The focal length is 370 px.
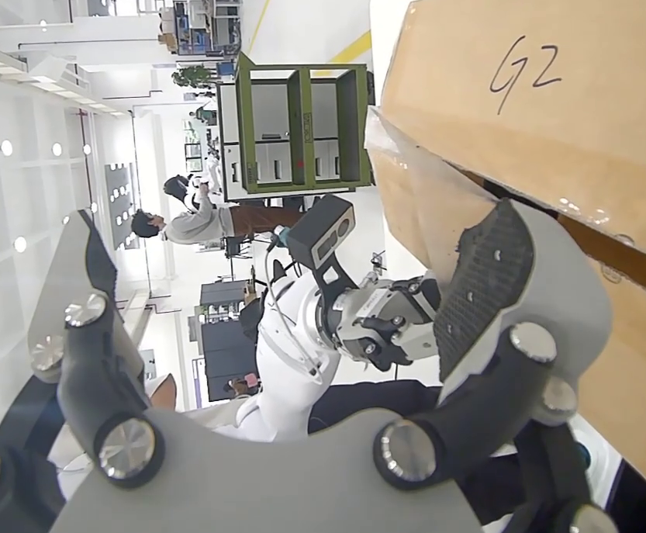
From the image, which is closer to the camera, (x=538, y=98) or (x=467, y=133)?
(x=538, y=98)

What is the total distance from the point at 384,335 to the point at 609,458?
24.99 inches

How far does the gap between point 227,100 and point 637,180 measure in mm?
2155

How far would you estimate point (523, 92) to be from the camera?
20.4cm

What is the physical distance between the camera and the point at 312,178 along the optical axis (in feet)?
6.19

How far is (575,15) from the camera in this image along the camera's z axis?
17.2 centimetres

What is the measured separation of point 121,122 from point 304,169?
16.294 ft

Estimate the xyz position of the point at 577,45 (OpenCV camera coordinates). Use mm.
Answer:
(126, -107, 173)

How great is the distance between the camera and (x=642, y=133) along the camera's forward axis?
15.4 centimetres

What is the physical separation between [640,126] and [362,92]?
1807mm

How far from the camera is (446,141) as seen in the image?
26.4 centimetres

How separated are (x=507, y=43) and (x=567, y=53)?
4.4cm

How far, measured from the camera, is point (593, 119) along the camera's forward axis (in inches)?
6.78

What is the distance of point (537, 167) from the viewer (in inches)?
7.95

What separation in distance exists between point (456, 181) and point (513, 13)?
112 millimetres

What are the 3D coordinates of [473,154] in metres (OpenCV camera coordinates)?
(0.096, -0.071, 0.242)

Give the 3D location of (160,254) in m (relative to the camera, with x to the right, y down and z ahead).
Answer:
(-2.673, -0.147, 5.729)

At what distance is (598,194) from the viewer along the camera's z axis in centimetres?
17.5

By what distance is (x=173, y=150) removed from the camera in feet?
18.47
